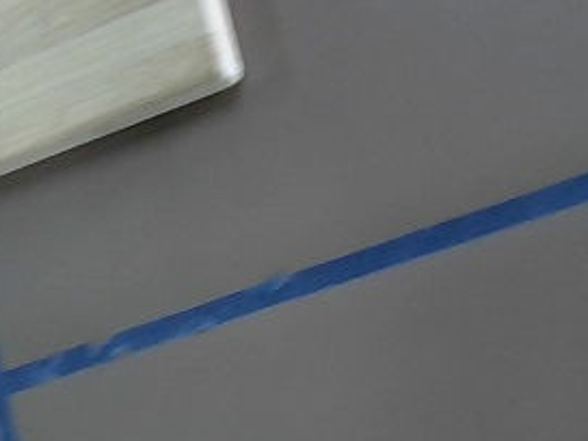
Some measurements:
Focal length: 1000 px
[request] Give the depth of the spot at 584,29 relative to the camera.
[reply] 0.348 m
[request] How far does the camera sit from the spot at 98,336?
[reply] 0.414 m
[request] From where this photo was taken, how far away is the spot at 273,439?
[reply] 0.383 m
